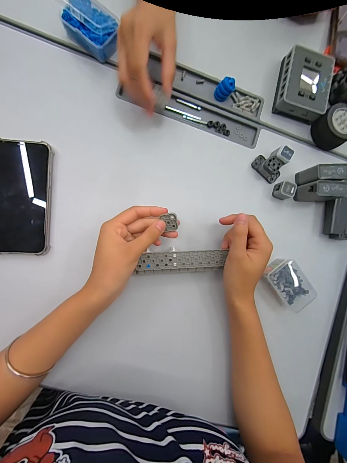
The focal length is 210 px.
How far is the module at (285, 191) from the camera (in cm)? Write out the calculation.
Edge pixels: (272, 190), (296, 190)
Real span: about 3.9 cm
Span in the image = 296 - 272 = 24 px
Distance = focal length * real span / span in the image = 210 * 3.9 / 24 = 34.1 cm
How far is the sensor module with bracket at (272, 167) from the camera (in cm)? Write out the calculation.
Edge pixels: (288, 146), (263, 178)
Real span: about 6.6 cm
Span in the image = sqrt((288 - 263)^2 + (178 - 146)^2) = 41 px
Distance = focal length * real span / span in the image = 210 * 6.6 / 41 = 33.8 cm
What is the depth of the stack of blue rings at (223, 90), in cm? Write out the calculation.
Edge pixels: (234, 78), (215, 99)
Real span: about 4.6 cm
Span in the image = sqrt((234 - 215)^2 + (99 - 78)^2) = 28 px
Distance = focal length * real span / span in the image = 210 * 4.6 / 28 = 34.5 cm
